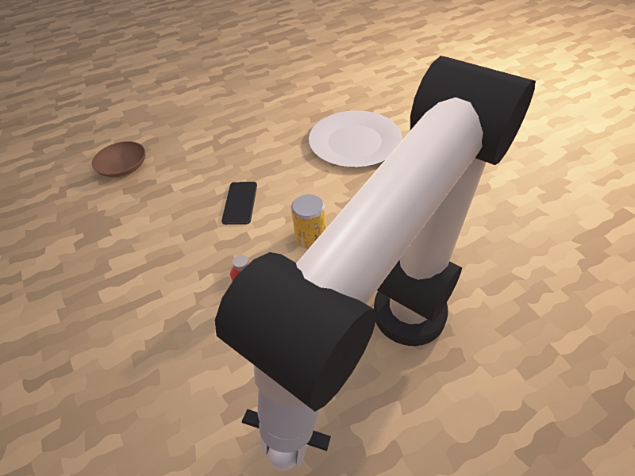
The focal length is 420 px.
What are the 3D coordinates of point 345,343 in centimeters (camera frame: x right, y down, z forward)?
(2.5, 9.2, 36.9)

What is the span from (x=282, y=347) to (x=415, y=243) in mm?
364

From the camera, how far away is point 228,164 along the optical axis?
1.19 meters

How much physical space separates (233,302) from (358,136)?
0.94 m

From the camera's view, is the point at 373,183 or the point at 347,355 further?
the point at 373,183

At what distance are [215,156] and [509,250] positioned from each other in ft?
2.69

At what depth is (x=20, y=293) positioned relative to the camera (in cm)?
93.8

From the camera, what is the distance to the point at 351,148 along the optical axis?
1.20 metres

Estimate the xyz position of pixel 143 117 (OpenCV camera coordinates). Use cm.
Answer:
(-57.0, -39.6, 137.5)

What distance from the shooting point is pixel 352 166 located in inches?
44.44

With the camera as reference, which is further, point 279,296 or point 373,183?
point 373,183

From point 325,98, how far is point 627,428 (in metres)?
1.15

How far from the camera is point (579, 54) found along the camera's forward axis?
148.3 cm

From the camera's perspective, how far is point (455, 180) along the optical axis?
489 millimetres

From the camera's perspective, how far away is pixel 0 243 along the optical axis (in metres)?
1.04

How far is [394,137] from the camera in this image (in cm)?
120.8

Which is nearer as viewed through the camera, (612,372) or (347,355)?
(347,355)

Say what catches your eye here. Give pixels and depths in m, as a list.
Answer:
- plate [355, 138]: 1.232 m
- can [308, 219]: 0.894 m
- bowl [119, 159]: 1.229 m
- phone [240, 203]: 1.074 m
